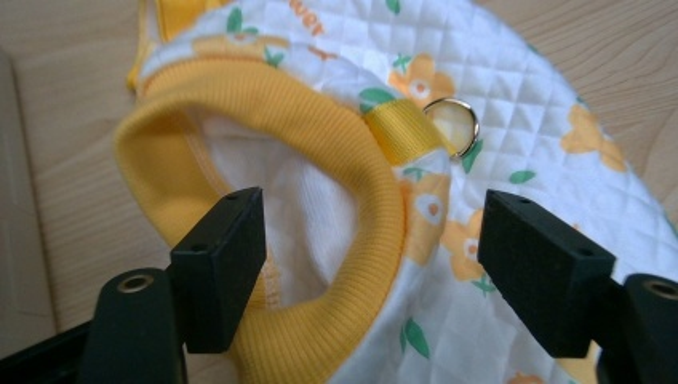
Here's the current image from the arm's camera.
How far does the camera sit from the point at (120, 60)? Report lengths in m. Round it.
About 0.16m from the camera.
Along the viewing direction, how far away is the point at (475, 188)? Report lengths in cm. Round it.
The point at (475, 188) sits about 13cm away.
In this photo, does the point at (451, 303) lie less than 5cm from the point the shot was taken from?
no
